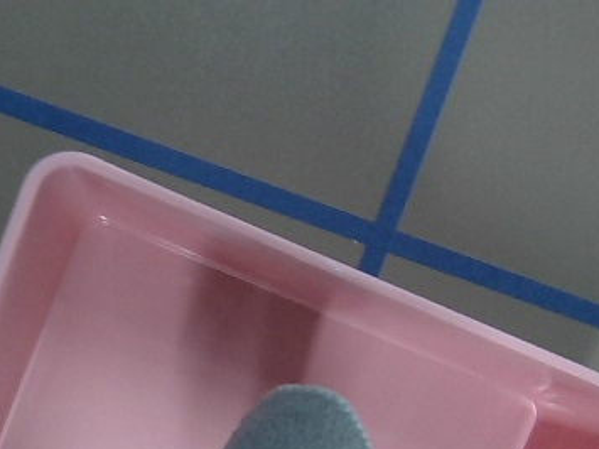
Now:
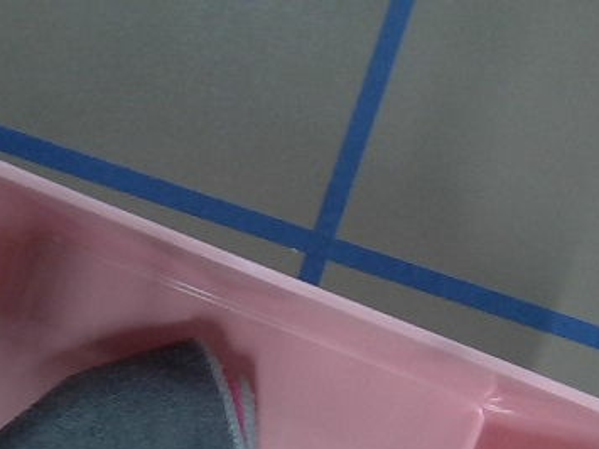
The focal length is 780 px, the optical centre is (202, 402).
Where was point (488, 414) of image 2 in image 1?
[541, 409]
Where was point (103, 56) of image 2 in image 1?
[169, 40]
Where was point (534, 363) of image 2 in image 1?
[591, 361]
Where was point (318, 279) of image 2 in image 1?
[377, 270]
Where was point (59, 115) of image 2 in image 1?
[123, 100]
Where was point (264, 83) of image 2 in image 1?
[330, 71]
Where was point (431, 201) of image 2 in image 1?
[493, 195]
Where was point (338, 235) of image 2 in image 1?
[399, 228]
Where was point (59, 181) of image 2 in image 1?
[121, 167]
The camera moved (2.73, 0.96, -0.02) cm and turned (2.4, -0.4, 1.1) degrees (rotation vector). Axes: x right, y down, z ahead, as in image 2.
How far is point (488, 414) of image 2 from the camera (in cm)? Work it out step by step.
Match in image 1: (541, 409)
Lens distortion: small
With the camera's turn undone = (541, 409) rotated by (-2.4, 0.4, -1.1) degrees = (548, 435)
Shift in x = 548 − 488 = 60 px
Pixels from centre = 548 − 202 = 346 px
Depth = (focal length × move right − pixels from centre × move ahead) / shift = (780 × 2.73 − 346 × (-0.02)) / 60 = (2129.4 − (-6.92)) / 60 = 2136.32 / 60 = 35.6 cm
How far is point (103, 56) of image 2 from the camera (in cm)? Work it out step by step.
Match in image 1: (169, 40)
Lens distortion: small
With the camera's turn undone = (169, 40) rotated by (-2.4, 0.4, -1.1) degrees = (169, 80)
Shift in x = 169 − 103 = 66 px
Pixels from centre = 169 − 202 = -33 px
Depth = (focal length × move right − pixels from centre × move ahead) / shift = (780 × 2.73 − (-33) × (-0.02)) / 66 = (2129.4 − 0.66) / 66 = 2128.74 / 66 = 32.3 cm
